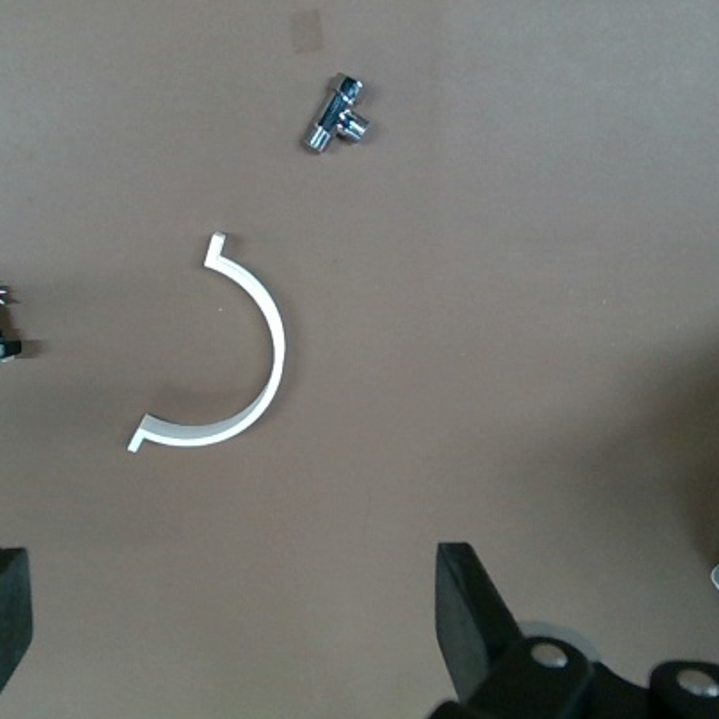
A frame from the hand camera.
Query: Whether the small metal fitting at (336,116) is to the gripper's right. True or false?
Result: True.
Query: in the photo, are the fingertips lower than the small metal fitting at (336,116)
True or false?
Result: True.
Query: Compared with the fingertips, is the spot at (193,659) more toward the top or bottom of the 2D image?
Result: Bottom.
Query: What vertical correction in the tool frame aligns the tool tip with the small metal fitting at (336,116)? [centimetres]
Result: 16.8 centimetres up.
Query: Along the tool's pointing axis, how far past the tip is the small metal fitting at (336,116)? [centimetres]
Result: Roughly 36.5 centimetres.
